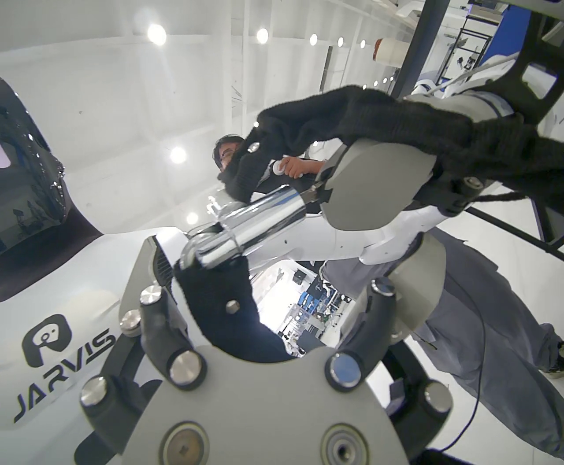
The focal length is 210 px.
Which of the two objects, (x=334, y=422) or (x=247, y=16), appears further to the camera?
(x=247, y=16)

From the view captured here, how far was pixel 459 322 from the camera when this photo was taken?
0.567 metres

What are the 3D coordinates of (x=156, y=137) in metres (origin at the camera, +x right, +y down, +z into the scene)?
(-1.763, -1.267, 3.182)

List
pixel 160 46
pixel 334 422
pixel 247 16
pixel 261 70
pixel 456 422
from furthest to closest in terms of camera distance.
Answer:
pixel 261 70 → pixel 247 16 → pixel 160 46 → pixel 456 422 → pixel 334 422

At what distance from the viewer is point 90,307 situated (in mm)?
154

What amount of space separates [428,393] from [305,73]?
504.3 centimetres

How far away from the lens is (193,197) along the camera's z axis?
13.007ft

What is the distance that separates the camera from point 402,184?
9.6 centimetres

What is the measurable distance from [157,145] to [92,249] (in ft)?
11.773

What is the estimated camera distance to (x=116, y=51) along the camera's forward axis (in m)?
2.456

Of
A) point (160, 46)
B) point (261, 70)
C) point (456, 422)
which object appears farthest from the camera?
point (261, 70)

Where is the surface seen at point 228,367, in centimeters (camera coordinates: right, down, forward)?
(-1.2, 4.1, 5.8)

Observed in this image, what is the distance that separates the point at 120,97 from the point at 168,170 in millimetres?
1142

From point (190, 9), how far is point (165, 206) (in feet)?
9.446

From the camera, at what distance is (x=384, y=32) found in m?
4.585

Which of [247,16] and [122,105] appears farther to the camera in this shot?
[247,16]

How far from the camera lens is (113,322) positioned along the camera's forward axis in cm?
15.0

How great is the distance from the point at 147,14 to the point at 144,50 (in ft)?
1.349

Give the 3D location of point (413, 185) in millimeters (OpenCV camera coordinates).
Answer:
(66, -17, 96)

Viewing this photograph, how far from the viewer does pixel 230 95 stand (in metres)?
3.535

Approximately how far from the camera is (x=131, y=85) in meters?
2.713

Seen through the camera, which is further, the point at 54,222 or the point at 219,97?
the point at 219,97

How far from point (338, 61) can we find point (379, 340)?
5.620m
